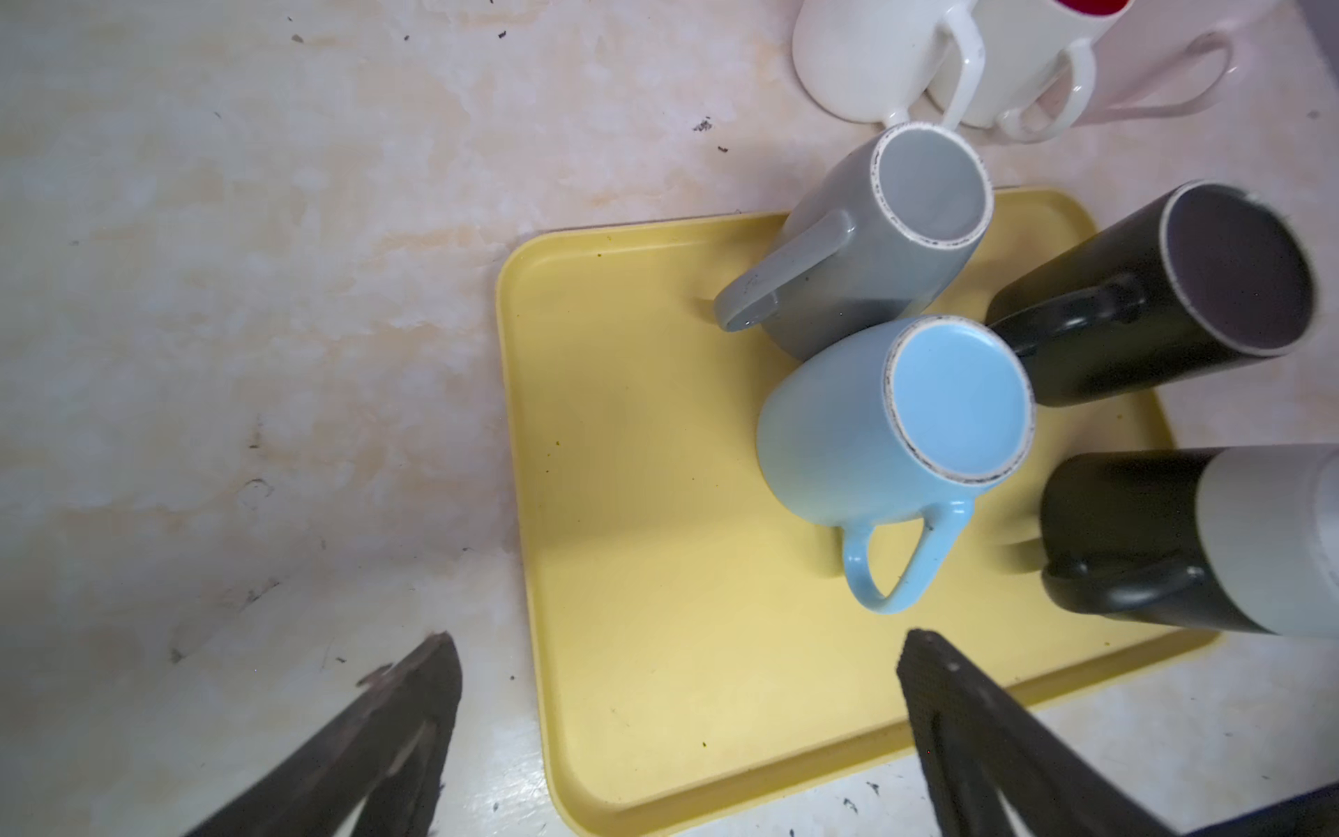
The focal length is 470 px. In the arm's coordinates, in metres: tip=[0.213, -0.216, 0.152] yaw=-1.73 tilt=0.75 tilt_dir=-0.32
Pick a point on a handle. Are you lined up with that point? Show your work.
Handle: pixel (746, 303)
Where the gripper would land if lowered vertically: (633, 591)
Offset right in the picture: about 0.046 m
Offset up in the picture: about 0.121 m
Picture right, in the arm's axes = (cos(yaw), sin(yaw)) = (cos(-1.73), sin(-1.73)) = (-0.159, -0.987)
Picture up, in the arm's axes = (-sin(yaw), cos(yaw)) = (0.987, -0.159)
Move = offset right * picture right + offset up * picture up = 0.046 * (-0.159, -0.987) + 0.121 * (0.987, -0.159) = (0.112, -0.065) m
Target = tip + move = (0.213, -0.216) + (0.112, -0.065) = (0.325, -0.281) m
Distance to move = sqrt(0.112^2 + (-0.065)^2) = 0.129 m
Lined up (within 0.02 m)? 0.129 >= 0.02, so no
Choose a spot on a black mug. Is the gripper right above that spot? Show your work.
Black mug: pixel (1183, 294)
Where the gripper would land if lowered vertically: (633, 591)
Offset right in the picture: about 0.220 m
Offset up in the picture: about 0.113 m
Picture right, in the arm's axes = (cos(yaw), sin(yaw)) = (cos(-1.73), sin(-1.73)) = (-0.159, -0.987)
Picture up, in the arm's axes = (-sin(yaw), cos(yaw)) = (0.987, -0.159)
Move = offset right * picture right + offset up * picture up = 0.220 * (-0.159, -0.987) + 0.113 * (0.987, -0.159) = (0.077, -0.235) m
Target = tip + move = (0.213, -0.216) + (0.077, -0.235) = (0.290, -0.451) m
Distance to move = sqrt(0.077^2 + (-0.235)^2) = 0.247 m
Lined up (within 0.02 m)? 0.247 >= 0.02, so no
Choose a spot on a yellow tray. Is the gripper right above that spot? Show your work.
Yellow tray: pixel (718, 678)
Where the gripper would land if lowered vertically: (633, 591)
Offset right in the picture: about 0.042 m
Offset up in the picture: about -0.038 m
Picture right, in the arm's axes = (cos(yaw), sin(yaw)) = (cos(-1.73), sin(-1.73)) = (-0.159, -0.987)
Picture up, in the arm's axes = (-sin(yaw), cos(yaw)) = (0.987, -0.159)
Move = offset right * picture right + offset up * picture up = 0.042 * (-0.159, -0.987) + (-0.038) * (0.987, -0.159) = (-0.044, -0.035) m
Target = tip + move = (0.213, -0.216) + (-0.044, -0.035) = (0.169, -0.251) m
Distance to move = sqrt((-0.044)^2 + (-0.035)^2) = 0.056 m
Lined up (within 0.02 m)? 0.056 >= 0.02, so no
